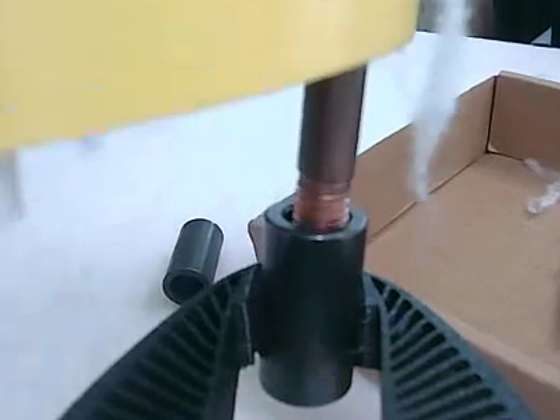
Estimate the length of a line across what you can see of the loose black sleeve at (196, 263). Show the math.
Real span ~ 1.7 cm
Endpoints: (171, 254), (215, 270)
Span in pixels = sqrt((215 - 171)**2 + (270 - 254)**2) = 47 px
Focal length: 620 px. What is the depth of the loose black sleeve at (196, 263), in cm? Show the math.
Distance = focal length * real span / span in pixels = 620 * 1.7 / 47 = 22.4 cm
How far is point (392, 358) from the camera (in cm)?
10.3
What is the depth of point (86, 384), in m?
0.20
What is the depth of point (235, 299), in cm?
11.6
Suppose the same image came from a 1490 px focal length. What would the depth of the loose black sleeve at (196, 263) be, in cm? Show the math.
Distance = focal length * real span / span in pixels = 1490 * 1.7 / 47 = 53.9 cm
